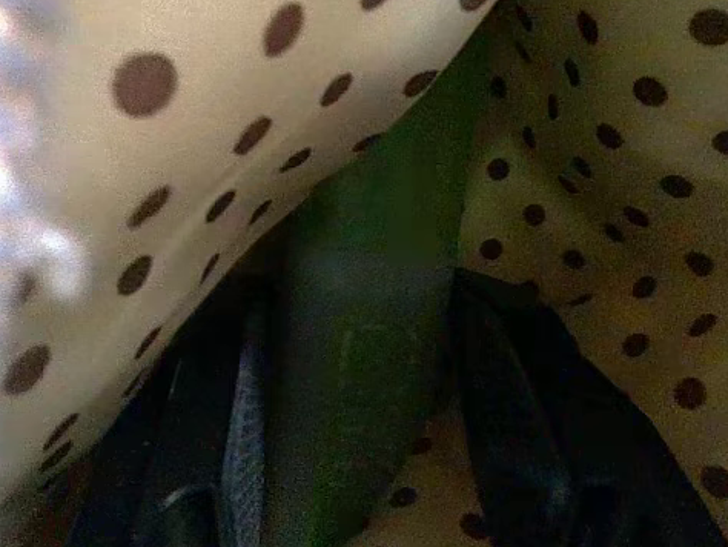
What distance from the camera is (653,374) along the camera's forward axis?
0.083m

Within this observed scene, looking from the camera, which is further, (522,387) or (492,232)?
(492,232)

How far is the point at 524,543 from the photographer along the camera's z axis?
0.223 feet

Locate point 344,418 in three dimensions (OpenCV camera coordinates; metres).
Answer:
(-0.003, 0.020, 0.084)

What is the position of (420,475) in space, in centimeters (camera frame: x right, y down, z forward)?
(0.8, 2.9, 9.0)

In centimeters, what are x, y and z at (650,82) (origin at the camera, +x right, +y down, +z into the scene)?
(3.1, -2.1, 6.6)

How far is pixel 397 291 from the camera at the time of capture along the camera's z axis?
8.2 centimetres

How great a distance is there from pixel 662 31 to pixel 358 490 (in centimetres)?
6.9

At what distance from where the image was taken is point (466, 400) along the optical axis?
3.11 inches

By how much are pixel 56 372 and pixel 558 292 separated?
0.247 ft

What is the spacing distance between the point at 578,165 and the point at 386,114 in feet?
0.103

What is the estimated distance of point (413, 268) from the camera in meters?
0.083

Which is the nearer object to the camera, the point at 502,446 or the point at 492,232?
the point at 502,446

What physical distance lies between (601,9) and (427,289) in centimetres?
4.0

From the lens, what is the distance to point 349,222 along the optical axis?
0.258 feet

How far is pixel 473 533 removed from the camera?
87 millimetres

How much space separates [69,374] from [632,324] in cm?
7.3

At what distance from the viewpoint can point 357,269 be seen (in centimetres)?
8.0

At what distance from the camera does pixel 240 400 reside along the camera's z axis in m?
0.067

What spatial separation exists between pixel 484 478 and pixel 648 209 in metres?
0.040
